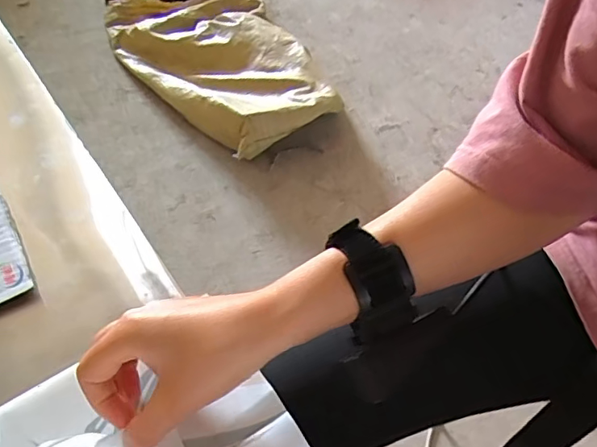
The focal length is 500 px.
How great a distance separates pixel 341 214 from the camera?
1.152 m

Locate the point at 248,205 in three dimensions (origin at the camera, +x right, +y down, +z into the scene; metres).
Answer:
(-0.116, -0.042, 1.160)

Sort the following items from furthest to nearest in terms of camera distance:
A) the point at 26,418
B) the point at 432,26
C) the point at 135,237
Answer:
the point at 432,26, the point at 135,237, the point at 26,418

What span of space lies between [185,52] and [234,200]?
58.0 centimetres

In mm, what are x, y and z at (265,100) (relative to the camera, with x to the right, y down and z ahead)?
(-85, -318, 1275)

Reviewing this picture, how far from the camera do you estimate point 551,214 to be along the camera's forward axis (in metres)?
0.298

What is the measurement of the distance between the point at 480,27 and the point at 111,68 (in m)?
1.307

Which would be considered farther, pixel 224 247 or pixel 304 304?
pixel 224 247

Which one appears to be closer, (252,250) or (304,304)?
(304,304)

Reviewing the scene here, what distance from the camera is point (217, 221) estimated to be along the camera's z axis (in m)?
1.118

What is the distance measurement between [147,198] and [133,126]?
0.296 m

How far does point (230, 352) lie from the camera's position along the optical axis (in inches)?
10.70

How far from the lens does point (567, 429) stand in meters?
0.396

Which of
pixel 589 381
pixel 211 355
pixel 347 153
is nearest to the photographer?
pixel 211 355

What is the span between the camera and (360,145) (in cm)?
135.5

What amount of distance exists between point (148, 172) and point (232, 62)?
47.1cm

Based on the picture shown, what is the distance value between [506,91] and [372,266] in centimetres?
13.8

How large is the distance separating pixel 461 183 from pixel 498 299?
0.112 metres

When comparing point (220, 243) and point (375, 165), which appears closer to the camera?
point (220, 243)

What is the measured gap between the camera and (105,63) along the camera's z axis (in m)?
1.510

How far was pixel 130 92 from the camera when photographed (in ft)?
4.716

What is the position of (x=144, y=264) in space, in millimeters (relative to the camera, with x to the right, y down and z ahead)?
(-135, 36, 434)

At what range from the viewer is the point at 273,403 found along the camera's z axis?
34.6 cm
